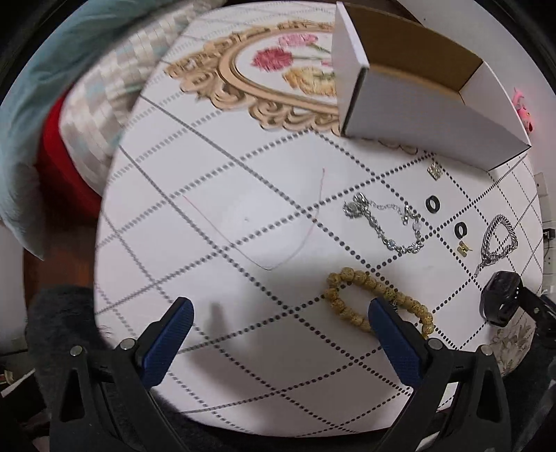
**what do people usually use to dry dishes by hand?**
A dish towel

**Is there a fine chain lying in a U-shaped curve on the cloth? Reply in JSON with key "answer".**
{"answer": "yes"}

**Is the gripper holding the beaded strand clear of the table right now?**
No, it's lying on the cloth.

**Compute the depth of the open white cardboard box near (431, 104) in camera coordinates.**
9 centimetres

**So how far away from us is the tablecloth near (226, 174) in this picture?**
15 centimetres

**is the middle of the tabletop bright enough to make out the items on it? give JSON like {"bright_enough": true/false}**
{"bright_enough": true}

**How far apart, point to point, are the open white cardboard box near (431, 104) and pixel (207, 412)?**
28 centimetres

